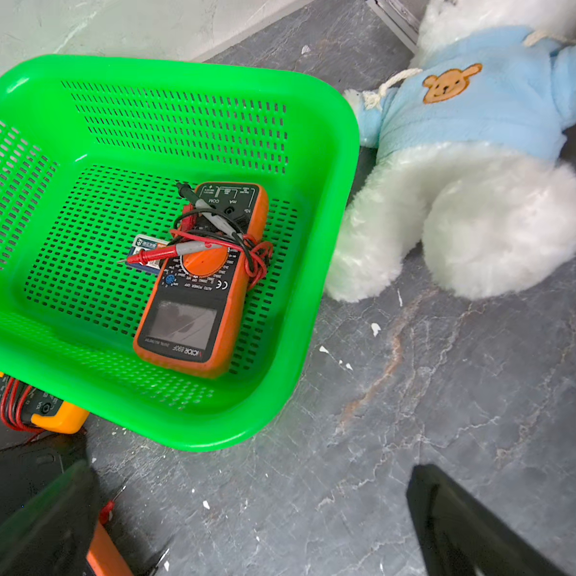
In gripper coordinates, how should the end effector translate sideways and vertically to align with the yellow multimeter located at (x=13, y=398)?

8.0 inches left, then 4.1 inches down

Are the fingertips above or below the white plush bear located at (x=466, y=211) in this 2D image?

below

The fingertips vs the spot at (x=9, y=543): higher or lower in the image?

higher

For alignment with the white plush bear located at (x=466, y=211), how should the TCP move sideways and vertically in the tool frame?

4.1 inches right, then 1.9 inches up

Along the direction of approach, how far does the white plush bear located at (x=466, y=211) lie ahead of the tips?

4.1 inches

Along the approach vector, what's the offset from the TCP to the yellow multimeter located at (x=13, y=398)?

5.4 inches

